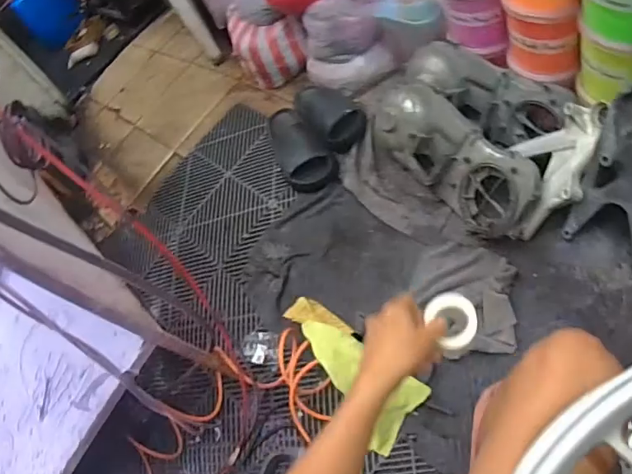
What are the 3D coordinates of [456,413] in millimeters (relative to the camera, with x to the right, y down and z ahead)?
(246, 311, 832)

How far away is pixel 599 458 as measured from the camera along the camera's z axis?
334mm

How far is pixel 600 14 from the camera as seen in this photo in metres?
0.684

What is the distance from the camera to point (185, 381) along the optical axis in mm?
1046

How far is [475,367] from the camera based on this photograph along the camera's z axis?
2.850ft

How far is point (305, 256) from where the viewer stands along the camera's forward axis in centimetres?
108.8

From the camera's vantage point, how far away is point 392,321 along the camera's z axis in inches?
19.81

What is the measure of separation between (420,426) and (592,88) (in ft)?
2.411

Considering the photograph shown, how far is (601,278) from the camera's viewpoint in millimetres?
836

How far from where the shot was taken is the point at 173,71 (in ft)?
5.624

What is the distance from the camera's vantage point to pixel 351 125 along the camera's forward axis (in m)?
1.175

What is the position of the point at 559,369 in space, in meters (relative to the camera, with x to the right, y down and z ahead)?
(0.195, 0.104, 0.364)

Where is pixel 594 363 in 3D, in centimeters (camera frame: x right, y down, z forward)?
(21.9, 9.6, 34.7)
